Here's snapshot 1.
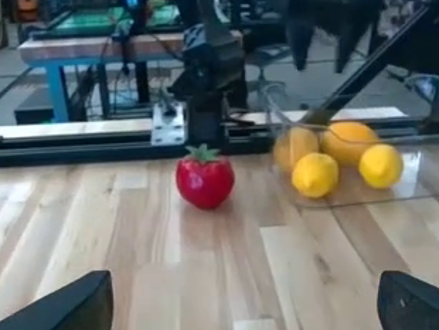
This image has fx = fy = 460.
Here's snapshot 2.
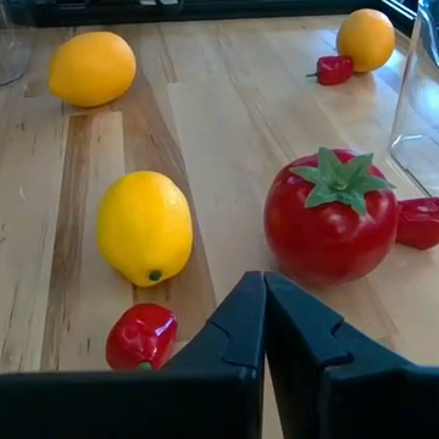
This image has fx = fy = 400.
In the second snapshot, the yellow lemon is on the left.
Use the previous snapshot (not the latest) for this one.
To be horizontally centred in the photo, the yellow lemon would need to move left.
